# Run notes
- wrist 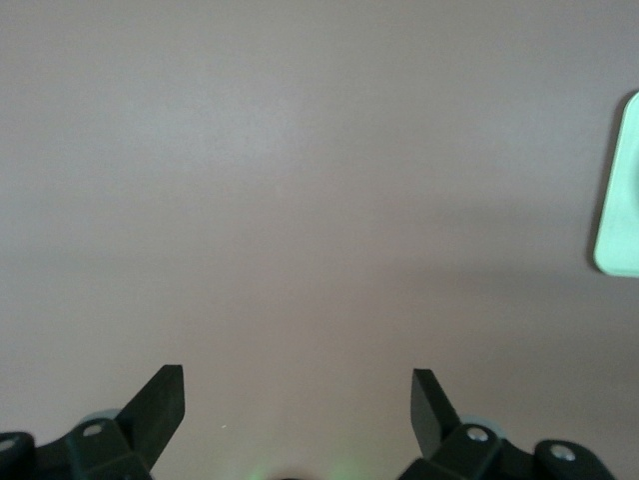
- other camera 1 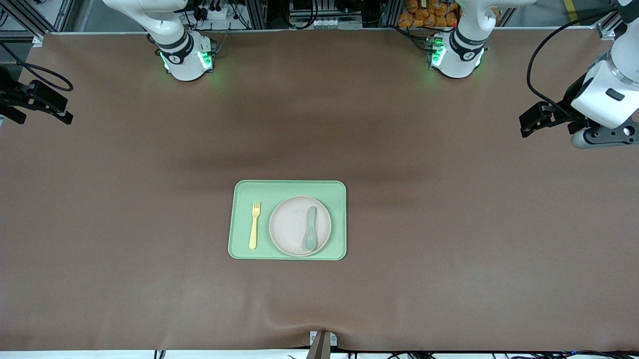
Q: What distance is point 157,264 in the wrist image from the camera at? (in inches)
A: 25.0
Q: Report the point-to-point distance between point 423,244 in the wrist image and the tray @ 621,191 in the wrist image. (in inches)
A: 11.4
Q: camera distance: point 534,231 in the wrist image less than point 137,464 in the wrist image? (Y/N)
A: N
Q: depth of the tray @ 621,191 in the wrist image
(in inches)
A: 21.7
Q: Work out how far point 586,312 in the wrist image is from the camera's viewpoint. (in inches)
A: 23.5
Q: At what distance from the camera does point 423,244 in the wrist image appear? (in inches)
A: 23.4
